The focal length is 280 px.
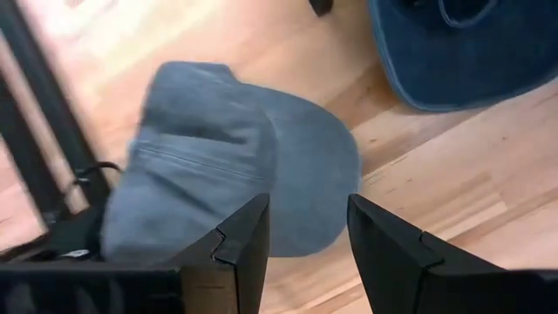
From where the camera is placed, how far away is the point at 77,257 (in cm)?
24.3

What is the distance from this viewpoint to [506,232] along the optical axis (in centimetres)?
27.2

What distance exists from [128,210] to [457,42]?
0.333 m

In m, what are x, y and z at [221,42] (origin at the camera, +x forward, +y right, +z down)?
(0.302, -0.064, -0.126)

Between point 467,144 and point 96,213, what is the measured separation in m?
0.377

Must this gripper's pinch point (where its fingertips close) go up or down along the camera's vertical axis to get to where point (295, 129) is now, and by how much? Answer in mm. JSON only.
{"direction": "up", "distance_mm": 47}

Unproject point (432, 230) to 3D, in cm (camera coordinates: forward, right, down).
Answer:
(27.9, 15.0, 7.1)

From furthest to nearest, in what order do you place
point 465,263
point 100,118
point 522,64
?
point 100,118 → point 522,64 → point 465,263

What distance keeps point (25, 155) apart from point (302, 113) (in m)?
0.316

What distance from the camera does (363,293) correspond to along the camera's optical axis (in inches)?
11.39

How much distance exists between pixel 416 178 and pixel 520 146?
0.101 meters

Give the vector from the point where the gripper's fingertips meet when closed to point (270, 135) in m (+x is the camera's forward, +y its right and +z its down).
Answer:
(0.145, -0.019, -0.040)

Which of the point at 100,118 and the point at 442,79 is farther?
the point at 100,118

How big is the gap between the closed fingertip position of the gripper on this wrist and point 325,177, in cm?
16.1

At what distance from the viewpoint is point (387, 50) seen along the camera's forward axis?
24.1 cm

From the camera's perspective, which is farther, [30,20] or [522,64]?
[30,20]

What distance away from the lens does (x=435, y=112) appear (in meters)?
0.269

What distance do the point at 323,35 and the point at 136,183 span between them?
0.234 metres

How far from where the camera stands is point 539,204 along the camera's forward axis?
26.8cm

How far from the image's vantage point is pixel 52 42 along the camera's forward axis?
32.3cm

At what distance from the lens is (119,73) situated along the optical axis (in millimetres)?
315

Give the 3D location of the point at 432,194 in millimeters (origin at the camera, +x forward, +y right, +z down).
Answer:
(279, 151, 35)

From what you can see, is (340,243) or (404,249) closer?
(404,249)

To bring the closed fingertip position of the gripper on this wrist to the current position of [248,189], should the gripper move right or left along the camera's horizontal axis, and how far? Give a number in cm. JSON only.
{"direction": "left", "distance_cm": 3.9}

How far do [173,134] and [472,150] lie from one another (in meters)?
0.286

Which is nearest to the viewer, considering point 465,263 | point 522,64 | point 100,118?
point 465,263

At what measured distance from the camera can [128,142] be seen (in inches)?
12.39
